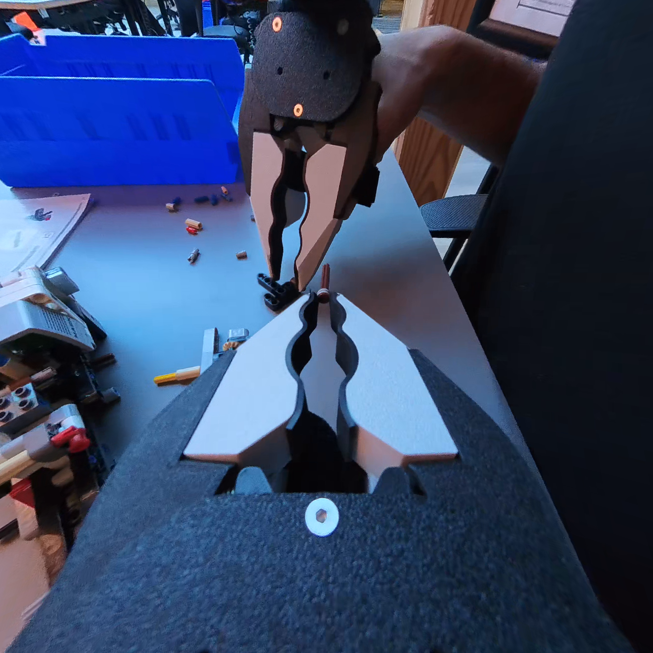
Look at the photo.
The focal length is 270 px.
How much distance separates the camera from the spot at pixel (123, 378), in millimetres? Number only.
187
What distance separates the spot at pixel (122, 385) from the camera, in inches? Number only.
7.3
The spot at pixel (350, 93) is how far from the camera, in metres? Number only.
0.151
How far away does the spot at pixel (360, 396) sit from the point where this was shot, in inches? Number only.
3.1
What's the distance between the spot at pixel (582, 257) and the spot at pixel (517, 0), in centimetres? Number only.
49.1
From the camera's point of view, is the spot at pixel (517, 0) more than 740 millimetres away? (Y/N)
N
